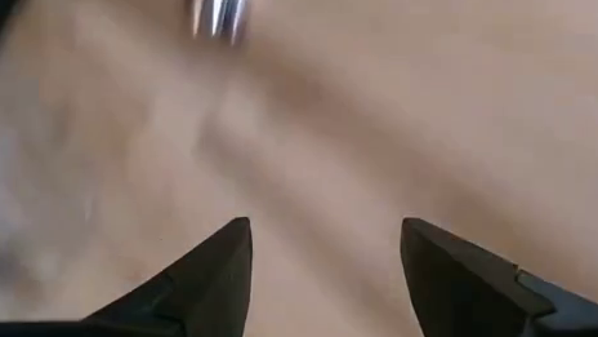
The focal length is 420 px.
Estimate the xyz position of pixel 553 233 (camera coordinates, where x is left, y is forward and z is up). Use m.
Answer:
(-0.114, 0.190, -0.029)

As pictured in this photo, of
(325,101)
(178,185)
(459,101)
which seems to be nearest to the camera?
(459,101)

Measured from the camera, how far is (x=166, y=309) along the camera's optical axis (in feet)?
0.204

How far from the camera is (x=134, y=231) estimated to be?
0.924 feet

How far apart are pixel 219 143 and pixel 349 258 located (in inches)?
4.19

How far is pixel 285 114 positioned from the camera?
0.247 m

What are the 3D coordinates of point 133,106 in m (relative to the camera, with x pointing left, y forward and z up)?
(0.117, 0.293, 0.044)

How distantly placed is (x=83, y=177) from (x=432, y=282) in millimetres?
287

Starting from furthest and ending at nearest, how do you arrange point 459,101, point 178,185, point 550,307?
point 178,185, point 459,101, point 550,307

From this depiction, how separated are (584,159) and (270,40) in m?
0.177

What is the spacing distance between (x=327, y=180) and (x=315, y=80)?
58 millimetres

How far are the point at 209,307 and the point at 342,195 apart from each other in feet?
0.538

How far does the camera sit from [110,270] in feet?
0.940

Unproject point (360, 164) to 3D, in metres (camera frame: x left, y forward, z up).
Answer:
(-0.033, 0.227, 0.002)

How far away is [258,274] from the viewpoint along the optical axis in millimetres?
244

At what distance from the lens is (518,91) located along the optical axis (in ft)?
0.658

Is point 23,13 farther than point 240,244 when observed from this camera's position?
Yes

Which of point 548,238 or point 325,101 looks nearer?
point 548,238

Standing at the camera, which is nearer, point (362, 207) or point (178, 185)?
point (362, 207)

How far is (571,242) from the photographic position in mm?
187

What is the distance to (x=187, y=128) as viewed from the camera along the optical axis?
0.896 ft

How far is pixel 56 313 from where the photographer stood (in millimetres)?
302

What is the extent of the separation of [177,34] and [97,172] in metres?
0.114
